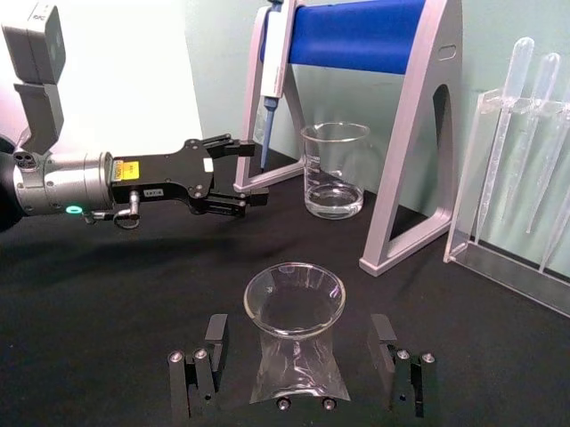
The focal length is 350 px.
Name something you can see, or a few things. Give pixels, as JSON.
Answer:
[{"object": "flask", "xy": [294, 356]}]

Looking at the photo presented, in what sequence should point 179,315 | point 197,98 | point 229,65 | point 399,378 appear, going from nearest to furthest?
point 399,378 < point 179,315 < point 229,65 < point 197,98

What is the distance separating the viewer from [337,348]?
0.990ft

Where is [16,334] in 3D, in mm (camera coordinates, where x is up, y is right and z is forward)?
(-116, -256, 334)

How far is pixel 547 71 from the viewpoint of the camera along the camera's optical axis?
0.280 metres

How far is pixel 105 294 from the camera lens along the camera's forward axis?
0.376 m

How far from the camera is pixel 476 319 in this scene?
0.319m

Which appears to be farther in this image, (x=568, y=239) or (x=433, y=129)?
(x=433, y=129)

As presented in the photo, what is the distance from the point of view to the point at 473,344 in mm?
295

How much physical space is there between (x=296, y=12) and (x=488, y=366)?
43.2 centimetres

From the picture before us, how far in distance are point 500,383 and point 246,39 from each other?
0.705m

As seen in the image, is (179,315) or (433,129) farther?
(433,129)

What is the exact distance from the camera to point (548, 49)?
1.049 feet

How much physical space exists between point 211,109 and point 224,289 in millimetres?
719

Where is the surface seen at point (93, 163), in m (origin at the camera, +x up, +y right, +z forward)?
(0.046, -0.172, 0.316)

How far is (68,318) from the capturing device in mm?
347

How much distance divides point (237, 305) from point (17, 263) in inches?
11.88

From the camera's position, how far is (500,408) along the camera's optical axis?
0.813 ft
